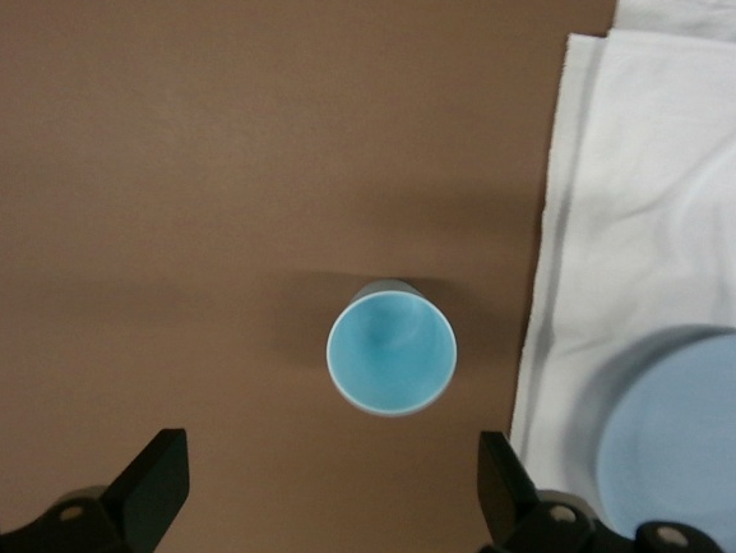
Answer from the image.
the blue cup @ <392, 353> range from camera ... 37.3 cm
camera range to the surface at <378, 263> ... 36.5 cm
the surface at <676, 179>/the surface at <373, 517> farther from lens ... The surface at <373, 517>
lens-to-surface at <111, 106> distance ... 34.2 cm
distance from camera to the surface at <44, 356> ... 37.8 cm
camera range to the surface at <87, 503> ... 10.7 cm
